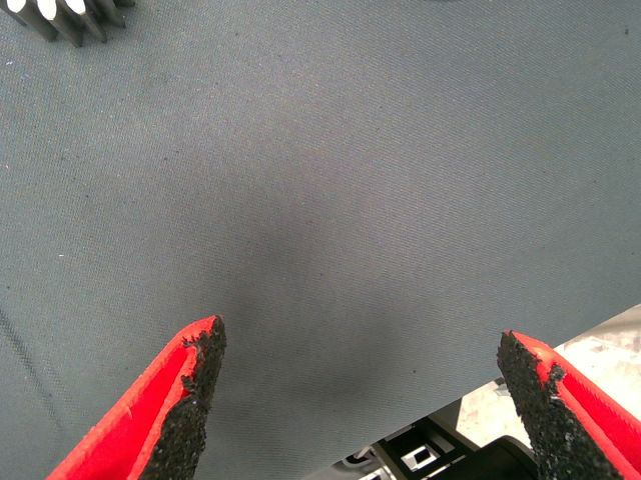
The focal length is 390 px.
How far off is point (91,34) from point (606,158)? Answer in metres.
0.242 metres
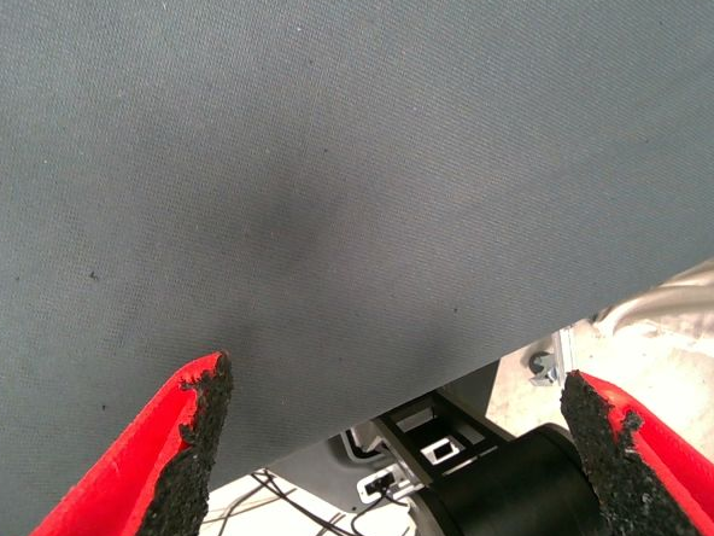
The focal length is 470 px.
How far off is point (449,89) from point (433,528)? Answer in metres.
0.382 metres
